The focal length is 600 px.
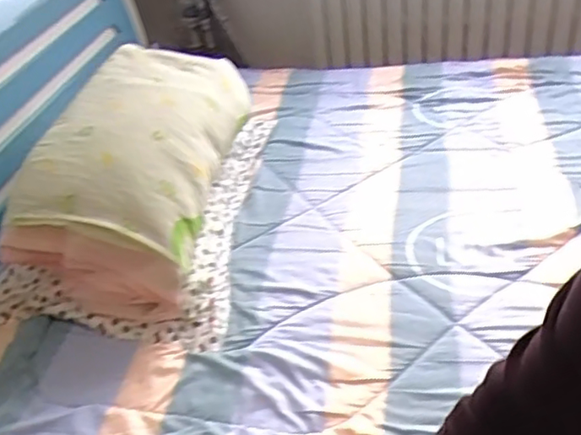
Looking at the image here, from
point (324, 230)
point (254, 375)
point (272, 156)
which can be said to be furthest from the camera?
point (272, 156)

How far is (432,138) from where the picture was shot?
150.2cm

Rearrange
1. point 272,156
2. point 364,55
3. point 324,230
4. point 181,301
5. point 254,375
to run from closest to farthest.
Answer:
point 254,375 < point 181,301 < point 324,230 < point 272,156 < point 364,55

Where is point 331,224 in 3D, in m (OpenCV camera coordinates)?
(0.088, 0.015, 1.284)

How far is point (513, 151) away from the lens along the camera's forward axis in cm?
142.9

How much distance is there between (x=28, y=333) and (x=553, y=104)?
1.359m

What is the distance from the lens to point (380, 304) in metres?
1.077

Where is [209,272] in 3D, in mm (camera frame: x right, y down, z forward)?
(-157, 107, 1151)

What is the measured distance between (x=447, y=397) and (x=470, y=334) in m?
0.139

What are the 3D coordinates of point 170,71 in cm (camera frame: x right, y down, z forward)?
(-25.8, -31.4, 127.7)

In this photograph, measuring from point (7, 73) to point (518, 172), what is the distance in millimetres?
1526

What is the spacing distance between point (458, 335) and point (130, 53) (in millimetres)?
906

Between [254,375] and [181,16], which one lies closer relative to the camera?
[254,375]

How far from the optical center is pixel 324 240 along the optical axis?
1.245 metres

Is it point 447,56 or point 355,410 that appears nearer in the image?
point 355,410

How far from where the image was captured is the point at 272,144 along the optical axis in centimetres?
154.8

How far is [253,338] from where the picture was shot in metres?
1.054

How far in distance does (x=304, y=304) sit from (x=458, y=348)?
0.920ft

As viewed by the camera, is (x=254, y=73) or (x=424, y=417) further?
(x=254, y=73)

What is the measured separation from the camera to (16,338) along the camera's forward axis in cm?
110.4

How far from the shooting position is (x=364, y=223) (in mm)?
1265

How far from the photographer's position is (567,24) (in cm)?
190.0

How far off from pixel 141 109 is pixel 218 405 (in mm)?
573
